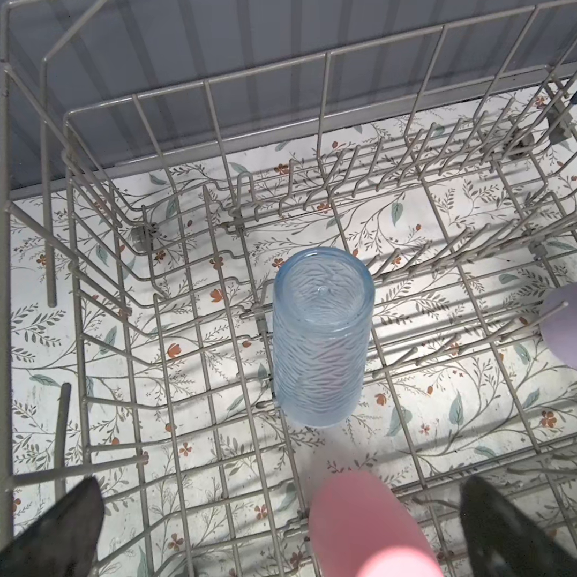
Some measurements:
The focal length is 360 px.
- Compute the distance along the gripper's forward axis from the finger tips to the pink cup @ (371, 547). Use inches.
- Around 2.5 in.
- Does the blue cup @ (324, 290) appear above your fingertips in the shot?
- Yes.
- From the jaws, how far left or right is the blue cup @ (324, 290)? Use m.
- 0.029 m to the right.
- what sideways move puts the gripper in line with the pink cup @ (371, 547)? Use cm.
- 5.4 cm to the right.
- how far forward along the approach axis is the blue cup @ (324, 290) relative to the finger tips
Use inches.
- Around 5.6 in.
